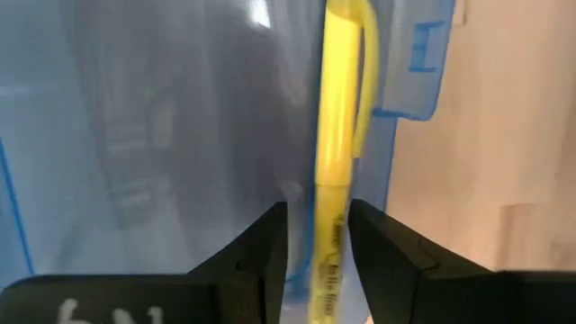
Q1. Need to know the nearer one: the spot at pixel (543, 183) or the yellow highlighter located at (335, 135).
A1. the yellow highlighter located at (335, 135)

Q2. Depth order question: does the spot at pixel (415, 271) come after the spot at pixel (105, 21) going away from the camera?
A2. nope

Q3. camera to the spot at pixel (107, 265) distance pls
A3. 4.5 in

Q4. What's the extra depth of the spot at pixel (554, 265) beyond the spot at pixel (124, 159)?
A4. 1.3 in

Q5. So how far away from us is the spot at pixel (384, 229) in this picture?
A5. 3.1 in

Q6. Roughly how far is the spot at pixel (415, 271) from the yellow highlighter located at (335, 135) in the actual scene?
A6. 1.9 in

